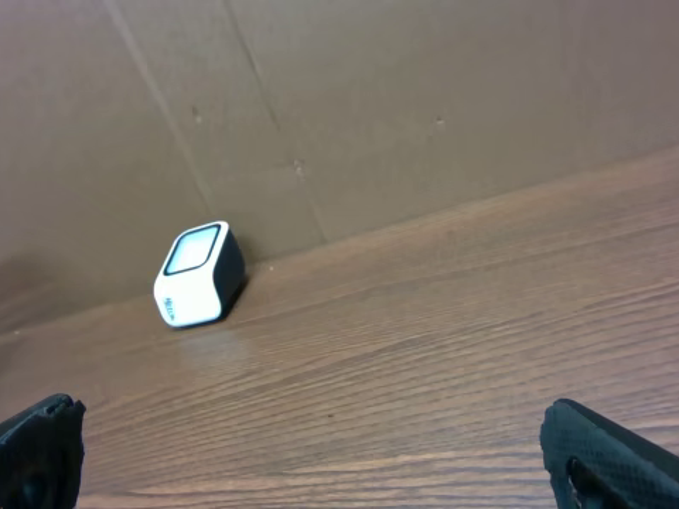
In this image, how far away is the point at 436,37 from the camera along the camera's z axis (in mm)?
524

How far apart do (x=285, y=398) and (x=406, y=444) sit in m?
0.126

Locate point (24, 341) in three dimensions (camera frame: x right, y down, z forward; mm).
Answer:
(-537, 149, 759)

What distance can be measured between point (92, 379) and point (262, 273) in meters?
0.251

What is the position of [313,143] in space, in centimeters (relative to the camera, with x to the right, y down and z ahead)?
(-3.5, -14.5, 59.9)

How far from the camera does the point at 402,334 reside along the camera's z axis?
418 mm

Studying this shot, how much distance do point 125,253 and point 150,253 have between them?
0.045m

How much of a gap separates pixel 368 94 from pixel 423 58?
7.5 centimetres

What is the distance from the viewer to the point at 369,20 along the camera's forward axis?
523 millimetres

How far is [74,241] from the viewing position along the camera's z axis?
0.726 m

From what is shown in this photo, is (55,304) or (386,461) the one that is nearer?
(386,461)

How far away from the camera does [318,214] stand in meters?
0.646

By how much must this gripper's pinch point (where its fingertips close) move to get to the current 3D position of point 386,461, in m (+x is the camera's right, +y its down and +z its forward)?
(0.035, 0.103, 0.210)

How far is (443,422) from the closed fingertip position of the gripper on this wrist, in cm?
24.9

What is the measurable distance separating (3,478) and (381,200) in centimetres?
57.6

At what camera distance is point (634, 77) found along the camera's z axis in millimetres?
517

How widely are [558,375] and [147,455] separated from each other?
1.112 feet

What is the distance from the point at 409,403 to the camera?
34.2cm

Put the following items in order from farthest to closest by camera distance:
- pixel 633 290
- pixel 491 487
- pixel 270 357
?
pixel 270 357 → pixel 633 290 → pixel 491 487

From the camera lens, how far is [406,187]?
2.005 feet

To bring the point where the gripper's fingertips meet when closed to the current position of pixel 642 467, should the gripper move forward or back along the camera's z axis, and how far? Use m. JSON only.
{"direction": "back", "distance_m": 0.026}

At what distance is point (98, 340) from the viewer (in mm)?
652

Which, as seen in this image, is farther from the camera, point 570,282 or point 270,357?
point 270,357

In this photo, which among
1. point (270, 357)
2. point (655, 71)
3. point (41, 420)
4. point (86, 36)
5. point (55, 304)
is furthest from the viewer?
point (55, 304)

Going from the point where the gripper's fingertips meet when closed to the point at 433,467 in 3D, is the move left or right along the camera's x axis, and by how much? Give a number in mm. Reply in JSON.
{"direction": "right", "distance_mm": 62}

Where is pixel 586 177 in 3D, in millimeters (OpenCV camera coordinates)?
(296, -93, 558)

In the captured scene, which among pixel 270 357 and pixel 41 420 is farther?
pixel 270 357
